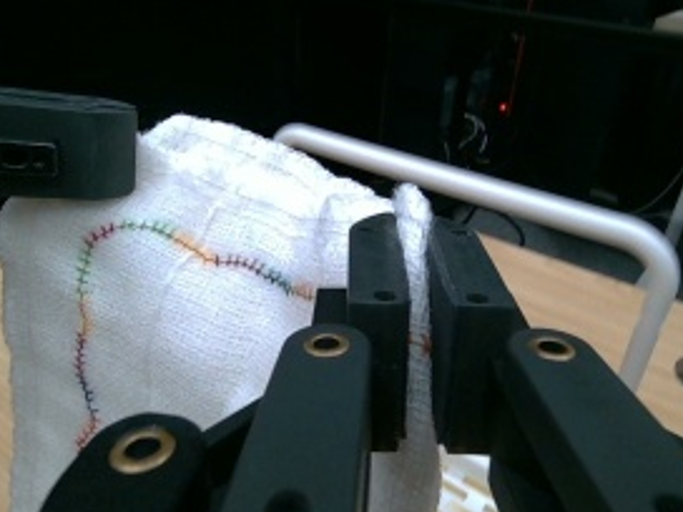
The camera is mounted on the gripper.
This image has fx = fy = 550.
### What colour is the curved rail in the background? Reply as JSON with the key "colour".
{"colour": "white"}

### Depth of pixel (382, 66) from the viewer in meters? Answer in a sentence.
I'd estimate 1.410 m.

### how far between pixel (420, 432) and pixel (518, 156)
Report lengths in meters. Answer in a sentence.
The distance is about 2.086 m.

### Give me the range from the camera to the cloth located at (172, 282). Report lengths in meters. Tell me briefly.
Roughly 0.138 m.

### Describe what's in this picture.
A dark gripper pinches a white cloth with multicoloured stitching above a wooden surface, with a pale metal rail behind it and a second dark gripper part at the left edge.

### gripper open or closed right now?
Closed on something

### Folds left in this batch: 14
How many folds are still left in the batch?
There are 14 folds left in the batch.

